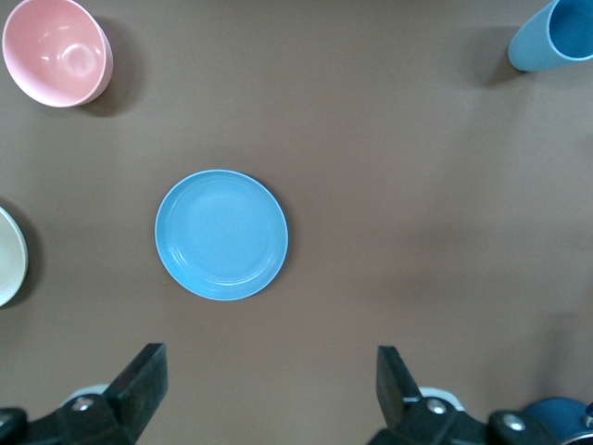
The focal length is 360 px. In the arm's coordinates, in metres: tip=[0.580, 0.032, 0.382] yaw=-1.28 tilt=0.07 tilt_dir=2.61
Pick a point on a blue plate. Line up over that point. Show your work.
Blue plate: pixel (220, 231)
Spot straight below the gripper: (301, 222)
Offset right in the image ≈ -0.124 m
Offset up in the image ≈ -0.013 m
Image right, in the arm's axes = (cos(yaw), sin(yaw)) = (cos(-1.28), sin(-1.28)) = (0.287, -0.958)
Image up, in the arm's axes = (-sin(yaw), cos(yaw)) = (0.958, 0.287)
Move = offset right × image right + offset up × image up = -0.124 × (0.287, -0.958) + (-0.013) × (0.958, 0.287) = (-0.048, 0.115) m
Goal = tip + move = (0.580, 0.032) + (-0.048, 0.115) = (0.532, 0.147) m
Length of the move = √((-0.048)² + 0.115²) = 0.125 m
Lined up to begin with (within 0.02 m)? 0.125 ≥ 0.02, so no
